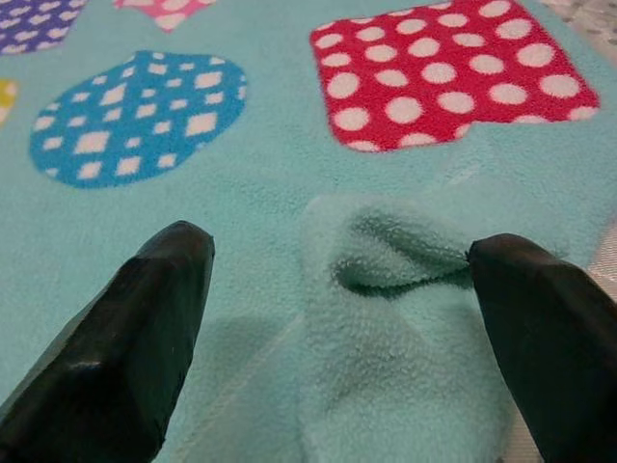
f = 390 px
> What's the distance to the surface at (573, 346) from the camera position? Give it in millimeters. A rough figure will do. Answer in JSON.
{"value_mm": 65}
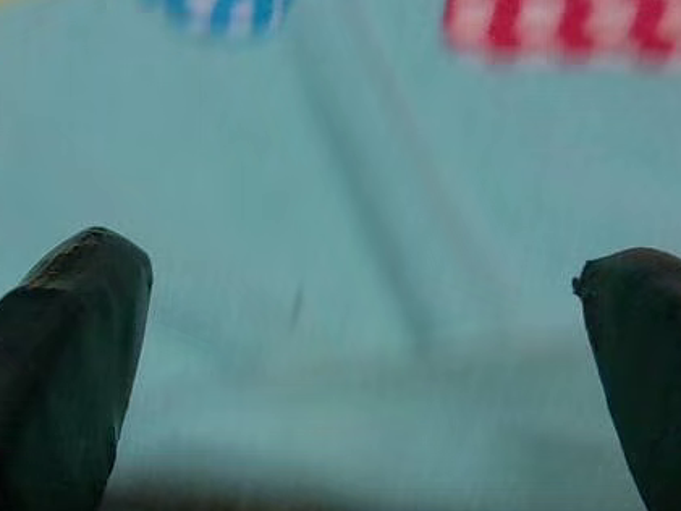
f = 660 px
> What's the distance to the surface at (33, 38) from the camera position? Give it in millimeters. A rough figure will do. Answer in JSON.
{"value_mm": 299}
